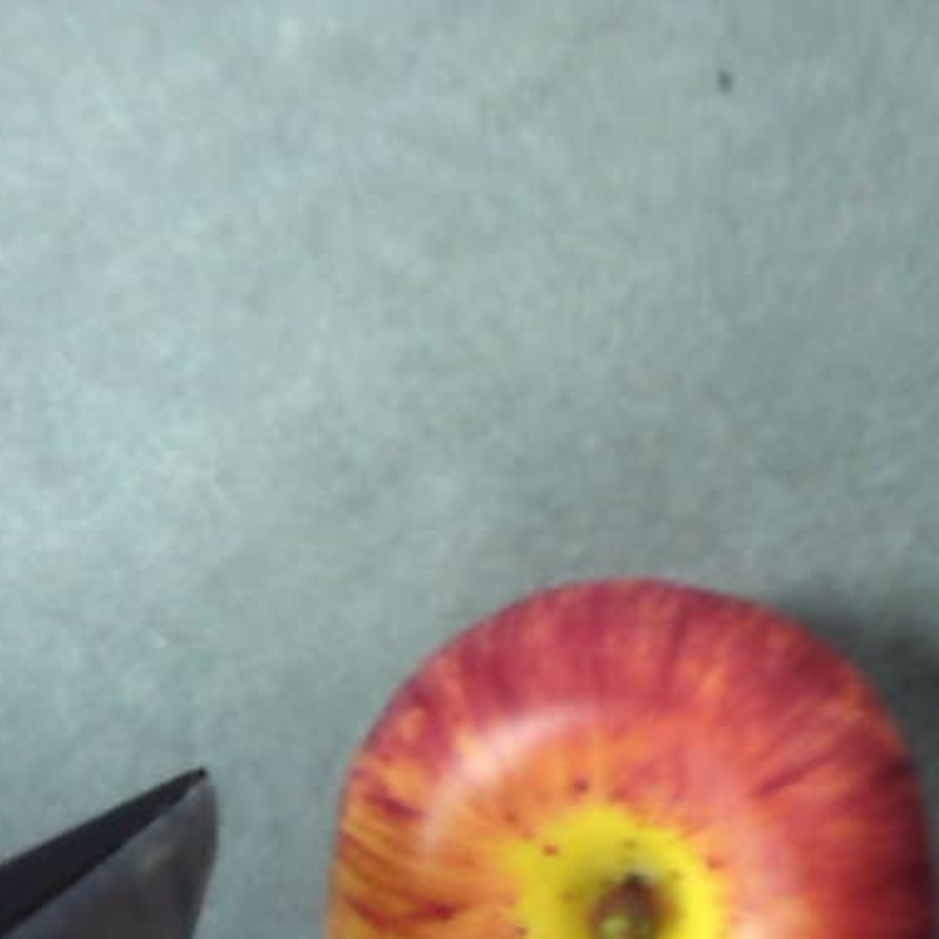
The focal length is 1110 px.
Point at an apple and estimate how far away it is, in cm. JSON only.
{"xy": [629, 858], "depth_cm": 11.7}
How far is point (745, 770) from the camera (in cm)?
11.5
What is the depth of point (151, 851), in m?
0.110
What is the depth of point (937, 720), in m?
0.174
